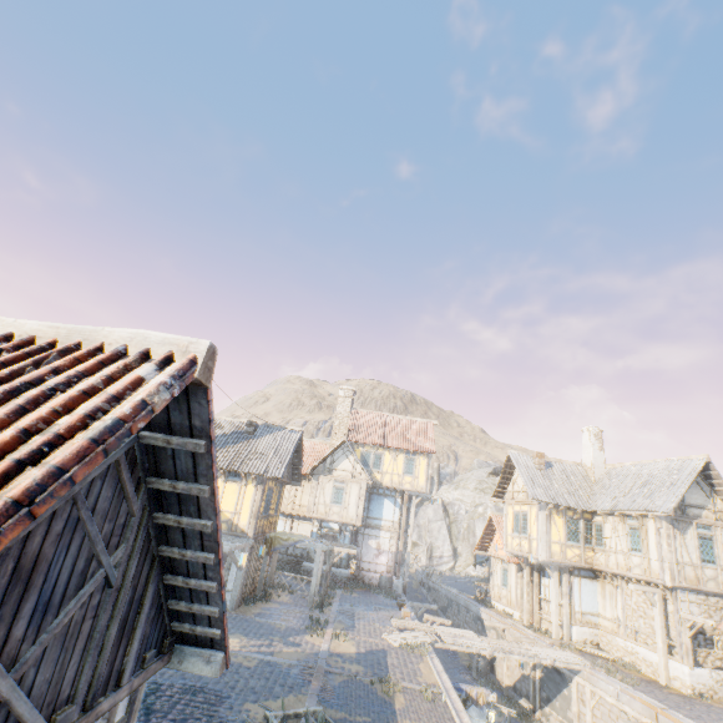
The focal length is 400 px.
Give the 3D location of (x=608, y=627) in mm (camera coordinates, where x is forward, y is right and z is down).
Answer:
(21179, 13005, 14106)

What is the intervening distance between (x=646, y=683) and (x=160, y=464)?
23291 millimetres

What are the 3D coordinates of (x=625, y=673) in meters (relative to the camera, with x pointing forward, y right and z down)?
(18.04, 11.81, 14.09)

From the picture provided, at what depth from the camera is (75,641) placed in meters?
2.99

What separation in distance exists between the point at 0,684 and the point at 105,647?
114 centimetres

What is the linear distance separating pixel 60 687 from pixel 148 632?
132 cm

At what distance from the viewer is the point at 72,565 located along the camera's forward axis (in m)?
2.85

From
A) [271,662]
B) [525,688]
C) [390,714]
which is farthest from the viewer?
[525,688]

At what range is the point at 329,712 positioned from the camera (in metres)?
10.3

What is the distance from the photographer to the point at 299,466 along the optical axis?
24788 mm

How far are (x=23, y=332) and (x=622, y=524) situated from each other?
2560cm

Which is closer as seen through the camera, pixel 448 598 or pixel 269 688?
pixel 269 688

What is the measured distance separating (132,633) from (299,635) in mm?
14564

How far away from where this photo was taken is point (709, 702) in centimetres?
1614

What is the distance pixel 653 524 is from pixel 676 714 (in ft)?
25.1

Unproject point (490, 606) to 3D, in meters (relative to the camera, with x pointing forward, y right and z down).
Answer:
(27.99, 9.01, 17.29)

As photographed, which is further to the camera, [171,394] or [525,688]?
[525,688]

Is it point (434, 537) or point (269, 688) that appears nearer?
point (269, 688)

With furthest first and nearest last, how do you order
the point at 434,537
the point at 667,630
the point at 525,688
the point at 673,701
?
the point at 434,537, the point at 525,688, the point at 667,630, the point at 673,701

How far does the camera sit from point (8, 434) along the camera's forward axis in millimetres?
1959

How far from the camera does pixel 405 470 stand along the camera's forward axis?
30442 millimetres

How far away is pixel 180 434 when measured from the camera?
3424mm

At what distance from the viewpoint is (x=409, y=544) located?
29.0 metres
